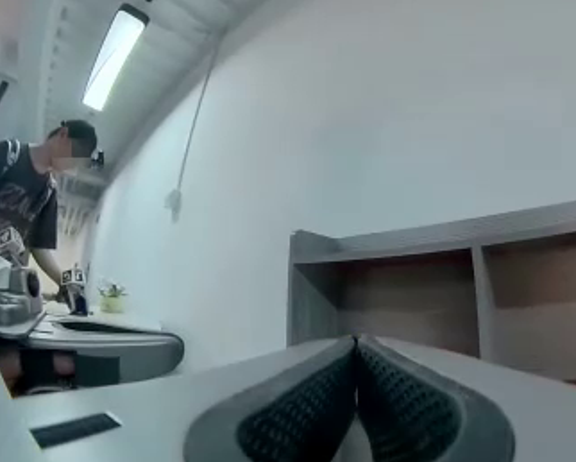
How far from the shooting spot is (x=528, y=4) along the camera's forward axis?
310mm

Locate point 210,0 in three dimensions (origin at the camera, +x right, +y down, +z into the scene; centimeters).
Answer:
(-59.9, -146.3, 145.4)

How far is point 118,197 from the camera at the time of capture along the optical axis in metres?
2.688

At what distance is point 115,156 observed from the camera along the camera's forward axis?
351.4 centimetres

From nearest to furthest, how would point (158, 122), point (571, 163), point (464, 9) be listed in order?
point (571, 163) → point (464, 9) → point (158, 122)

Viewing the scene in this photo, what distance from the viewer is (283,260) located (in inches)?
27.69

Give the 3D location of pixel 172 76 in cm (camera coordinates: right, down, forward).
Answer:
(-105.6, -129.2, 214.4)

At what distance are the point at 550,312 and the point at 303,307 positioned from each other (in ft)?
1.328

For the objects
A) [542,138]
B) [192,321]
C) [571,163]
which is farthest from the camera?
[192,321]

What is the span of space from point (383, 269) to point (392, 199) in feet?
0.459

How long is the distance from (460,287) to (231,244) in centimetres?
69.6

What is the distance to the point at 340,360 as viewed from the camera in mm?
98

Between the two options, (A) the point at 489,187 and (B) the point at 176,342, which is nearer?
(B) the point at 176,342

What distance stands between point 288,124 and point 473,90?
0.545 m

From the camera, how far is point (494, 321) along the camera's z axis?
327mm

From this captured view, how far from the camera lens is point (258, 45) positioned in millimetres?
1154

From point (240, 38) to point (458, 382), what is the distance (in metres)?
1.764

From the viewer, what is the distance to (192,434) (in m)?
0.058

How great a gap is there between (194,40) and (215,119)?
1095mm

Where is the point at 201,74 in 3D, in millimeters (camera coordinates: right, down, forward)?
(-628, -1027, 1684)

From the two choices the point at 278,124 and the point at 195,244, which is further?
the point at 195,244

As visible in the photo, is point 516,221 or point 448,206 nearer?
point 516,221

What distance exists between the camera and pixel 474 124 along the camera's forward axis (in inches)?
15.44
